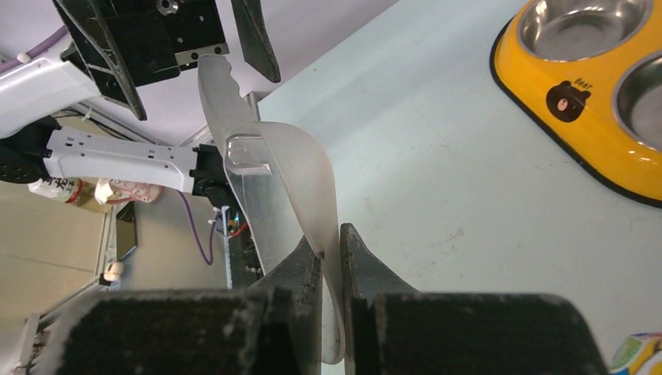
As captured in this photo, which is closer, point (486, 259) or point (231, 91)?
point (231, 91)

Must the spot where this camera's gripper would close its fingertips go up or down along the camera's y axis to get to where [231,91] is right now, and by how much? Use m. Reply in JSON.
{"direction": "up", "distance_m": 0.078}

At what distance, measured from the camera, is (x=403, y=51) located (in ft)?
2.060

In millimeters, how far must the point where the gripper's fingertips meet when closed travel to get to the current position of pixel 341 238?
24

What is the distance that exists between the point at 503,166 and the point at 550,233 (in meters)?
0.103

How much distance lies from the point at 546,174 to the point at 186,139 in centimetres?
83.7

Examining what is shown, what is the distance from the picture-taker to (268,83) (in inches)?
32.39

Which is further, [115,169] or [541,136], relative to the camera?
[115,169]

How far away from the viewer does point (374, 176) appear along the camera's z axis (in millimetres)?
547

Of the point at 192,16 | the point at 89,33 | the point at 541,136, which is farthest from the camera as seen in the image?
the point at 541,136

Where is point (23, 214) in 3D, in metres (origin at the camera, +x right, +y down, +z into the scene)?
(-1.303, 0.111, 1.397)

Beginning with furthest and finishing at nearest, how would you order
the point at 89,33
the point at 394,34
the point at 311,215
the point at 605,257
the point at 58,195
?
the point at 58,195, the point at 394,34, the point at 605,257, the point at 89,33, the point at 311,215

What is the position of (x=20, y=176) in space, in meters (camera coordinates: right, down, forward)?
(-0.433, -0.016, 0.459)

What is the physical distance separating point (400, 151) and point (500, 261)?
22.2cm

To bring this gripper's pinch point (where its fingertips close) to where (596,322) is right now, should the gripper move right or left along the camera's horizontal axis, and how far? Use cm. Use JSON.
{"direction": "right", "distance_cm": 26.6}

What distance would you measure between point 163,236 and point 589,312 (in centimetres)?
79.7

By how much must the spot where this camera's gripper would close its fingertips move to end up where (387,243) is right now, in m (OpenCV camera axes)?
(0.079, 0.062, 0.338)

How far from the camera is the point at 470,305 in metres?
0.033

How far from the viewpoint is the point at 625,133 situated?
34.9 cm

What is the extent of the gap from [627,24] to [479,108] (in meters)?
0.188

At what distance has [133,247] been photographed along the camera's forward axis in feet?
2.697

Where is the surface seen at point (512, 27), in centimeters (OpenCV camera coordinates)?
(25.6, -23.0, 47.8)

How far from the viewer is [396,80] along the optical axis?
1.989 ft

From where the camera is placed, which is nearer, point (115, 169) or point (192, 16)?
point (192, 16)

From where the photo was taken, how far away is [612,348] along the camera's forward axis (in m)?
0.322

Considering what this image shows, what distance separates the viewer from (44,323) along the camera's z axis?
3.065 feet

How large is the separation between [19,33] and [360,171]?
0.666 m
